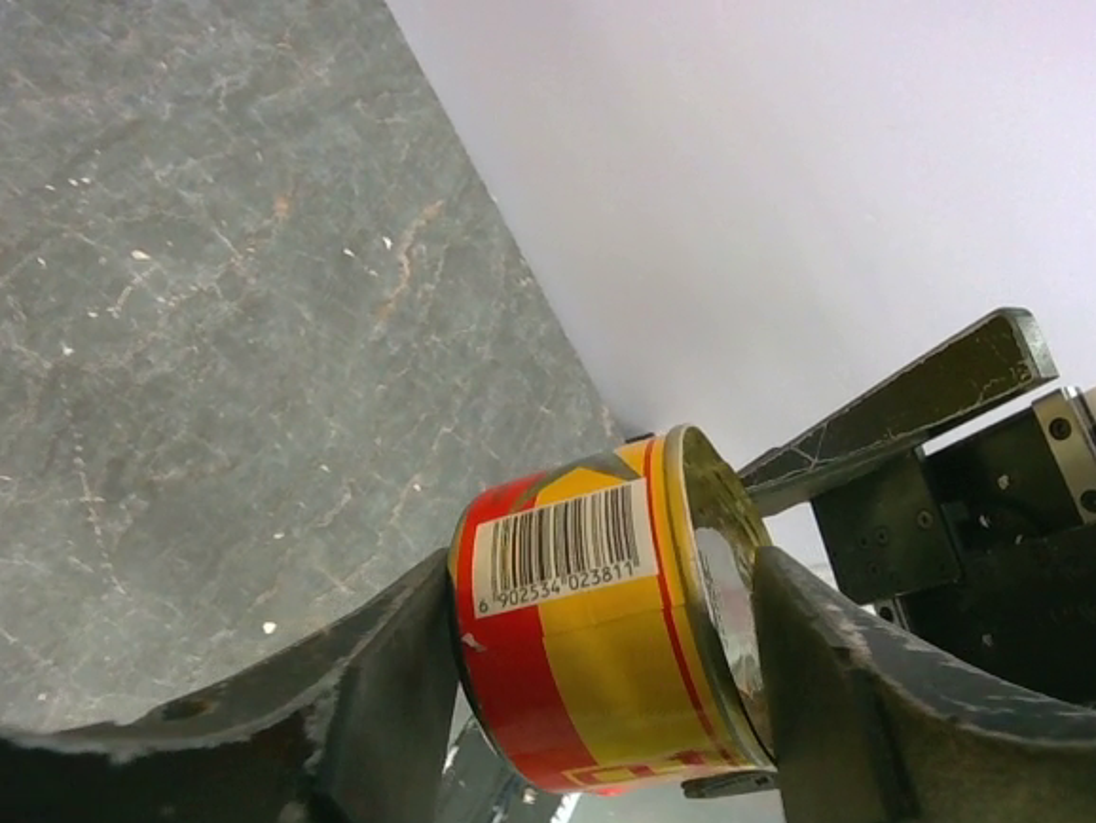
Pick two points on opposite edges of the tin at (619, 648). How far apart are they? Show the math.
Physical size ≈ 5.7 cm
Endpoints: (594, 457), (637, 785)
Size in the image = √((637 - 594)² + (785 - 457)²) = 331 px
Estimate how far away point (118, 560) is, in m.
0.368
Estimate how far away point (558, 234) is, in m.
0.794
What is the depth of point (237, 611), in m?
0.412
